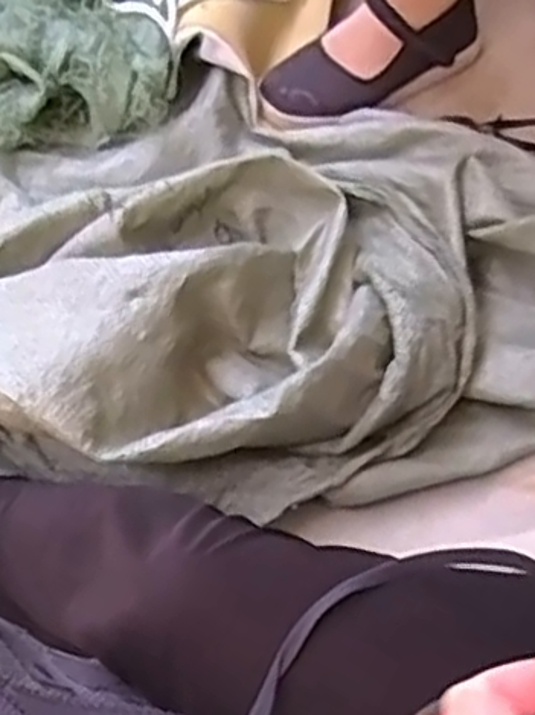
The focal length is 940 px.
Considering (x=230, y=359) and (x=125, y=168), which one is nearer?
(x=230, y=359)

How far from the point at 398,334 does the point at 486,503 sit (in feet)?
0.561

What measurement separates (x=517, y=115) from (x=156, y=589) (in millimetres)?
765

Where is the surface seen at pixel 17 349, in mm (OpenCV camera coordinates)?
(-180, -3, 693)

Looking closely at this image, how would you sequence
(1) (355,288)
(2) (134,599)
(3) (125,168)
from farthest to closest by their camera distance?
(3) (125,168), (1) (355,288), (2) (134,599)

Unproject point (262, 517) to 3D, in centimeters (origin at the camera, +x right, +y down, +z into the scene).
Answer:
(-0.3, 13.0, 74.7)

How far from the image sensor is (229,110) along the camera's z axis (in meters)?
0.980

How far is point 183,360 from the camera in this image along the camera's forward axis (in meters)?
0.739

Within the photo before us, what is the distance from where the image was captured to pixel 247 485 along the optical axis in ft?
2.496

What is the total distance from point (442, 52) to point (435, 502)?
47.4cm

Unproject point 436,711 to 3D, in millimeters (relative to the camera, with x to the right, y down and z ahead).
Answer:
(49, 101, 256)

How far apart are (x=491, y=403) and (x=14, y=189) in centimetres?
47.3

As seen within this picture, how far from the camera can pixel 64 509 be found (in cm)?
51.3

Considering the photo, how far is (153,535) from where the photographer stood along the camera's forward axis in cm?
43.8

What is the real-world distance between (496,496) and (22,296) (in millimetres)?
419

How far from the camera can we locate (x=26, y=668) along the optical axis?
418 mm

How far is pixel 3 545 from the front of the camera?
1.983 feet

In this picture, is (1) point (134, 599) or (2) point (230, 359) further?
(2) point (230, 359)

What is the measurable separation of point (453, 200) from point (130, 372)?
322mm

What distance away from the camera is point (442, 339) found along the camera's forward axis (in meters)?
0.765

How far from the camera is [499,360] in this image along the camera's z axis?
814 mm

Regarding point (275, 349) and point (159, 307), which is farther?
point (275, 349)

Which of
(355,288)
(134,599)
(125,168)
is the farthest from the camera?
(125,168)
